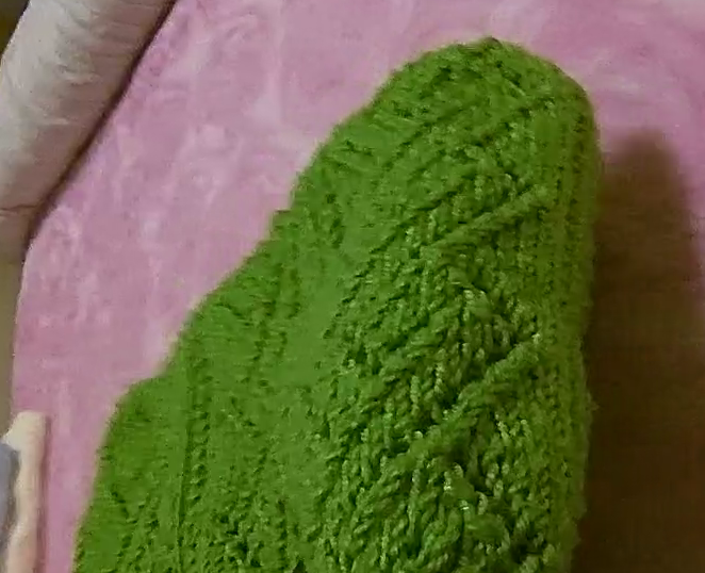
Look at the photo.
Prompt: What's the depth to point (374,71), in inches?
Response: 14.9 inches

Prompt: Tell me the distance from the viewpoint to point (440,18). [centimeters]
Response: 33.9 centimeters

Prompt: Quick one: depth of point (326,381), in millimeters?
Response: 123 millimeters

